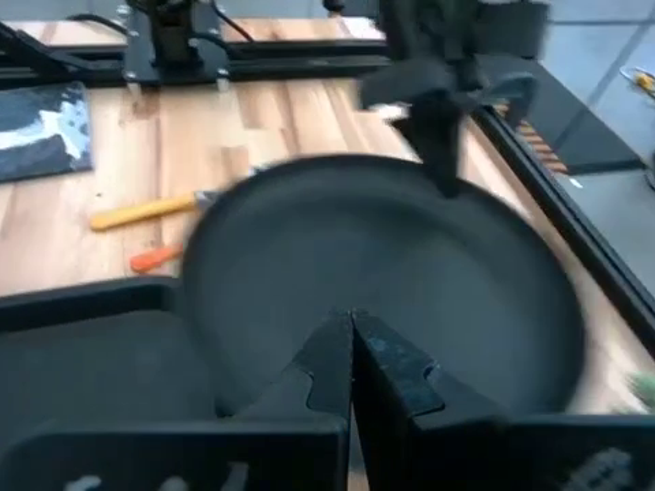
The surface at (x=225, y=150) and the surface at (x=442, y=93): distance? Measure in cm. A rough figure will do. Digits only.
28

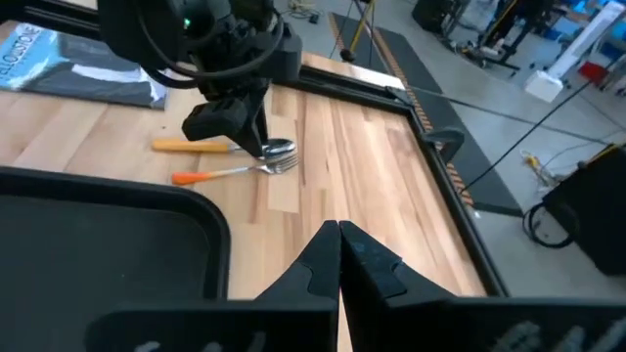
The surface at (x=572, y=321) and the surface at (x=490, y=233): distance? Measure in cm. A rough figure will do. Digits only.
207

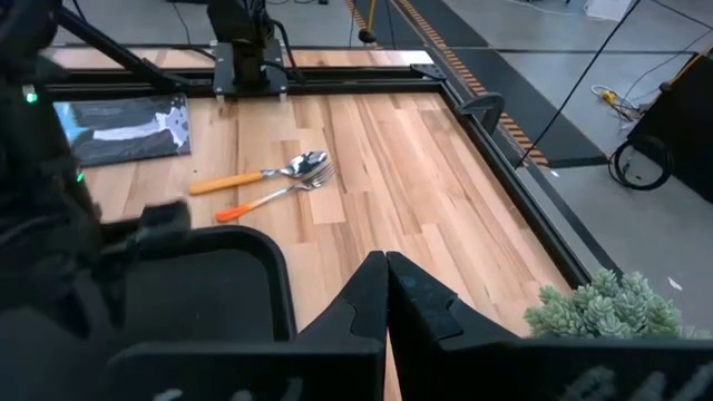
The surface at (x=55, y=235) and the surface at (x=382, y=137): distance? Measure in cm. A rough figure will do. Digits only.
47

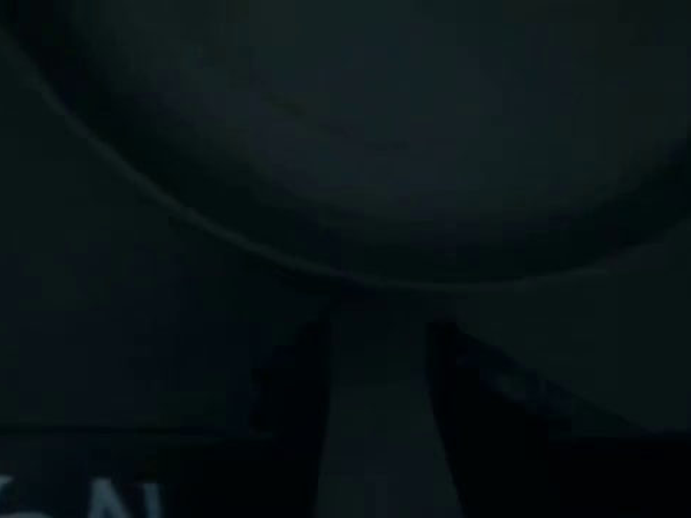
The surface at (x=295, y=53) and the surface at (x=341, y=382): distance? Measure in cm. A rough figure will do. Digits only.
10

